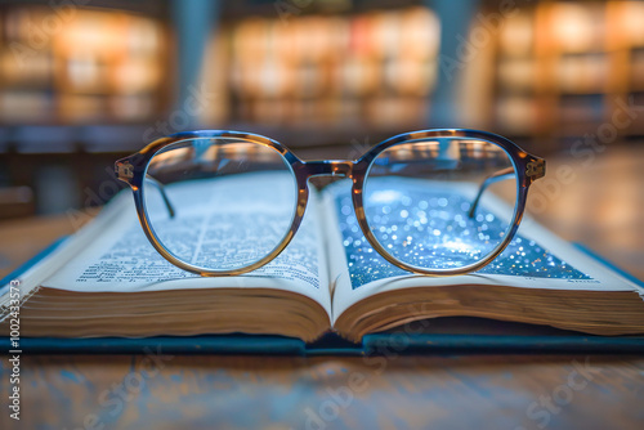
The picture puts the tortoiseshell eyeglass frame seen at x=331, y=168 at a depth of 10.0 in.
In this image, the depth of the eyeglass nose bridge seen at x=329, y=168 is roughly 10.0 in.
The picture puts the point at x=144, y=298 at a depth of 8.4 in.
